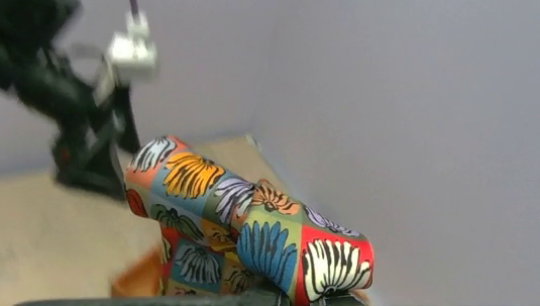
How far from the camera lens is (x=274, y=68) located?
1.023 metres

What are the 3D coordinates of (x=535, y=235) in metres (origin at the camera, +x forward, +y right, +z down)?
(0.568, 0.362, 0.113)

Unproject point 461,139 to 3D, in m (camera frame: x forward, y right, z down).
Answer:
(0.640, 0.290, -0.020)

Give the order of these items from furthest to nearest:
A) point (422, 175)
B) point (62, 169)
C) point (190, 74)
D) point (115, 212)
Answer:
point (190, 74)
point (115, 212)
point (422, 175)
point (62, 169)

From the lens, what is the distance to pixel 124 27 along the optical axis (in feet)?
2.693

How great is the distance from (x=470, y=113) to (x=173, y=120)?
64.9cm

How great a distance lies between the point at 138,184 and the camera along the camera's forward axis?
13.2cm

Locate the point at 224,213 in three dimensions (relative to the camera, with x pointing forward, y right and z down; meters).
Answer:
(0.117, -0.012, 0.016)

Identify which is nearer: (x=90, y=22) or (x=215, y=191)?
(x=215, y=191)

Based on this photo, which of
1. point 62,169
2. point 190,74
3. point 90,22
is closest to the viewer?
point 62,169

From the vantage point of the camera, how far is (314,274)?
0.097 m

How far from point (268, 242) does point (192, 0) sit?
82.4 centimetres

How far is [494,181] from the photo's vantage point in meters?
0.606

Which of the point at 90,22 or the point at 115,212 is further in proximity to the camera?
the point at 115,212

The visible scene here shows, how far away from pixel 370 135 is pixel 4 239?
25.90 inches

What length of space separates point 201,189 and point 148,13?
0.780 meters

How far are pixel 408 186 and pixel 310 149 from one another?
270mm

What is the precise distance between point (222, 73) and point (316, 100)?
0.233 m

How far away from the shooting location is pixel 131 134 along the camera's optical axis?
576mm

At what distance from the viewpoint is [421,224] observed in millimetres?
729

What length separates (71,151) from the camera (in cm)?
46.7

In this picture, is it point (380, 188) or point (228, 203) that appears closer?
point (228, 203)

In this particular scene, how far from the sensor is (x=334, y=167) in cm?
89.4
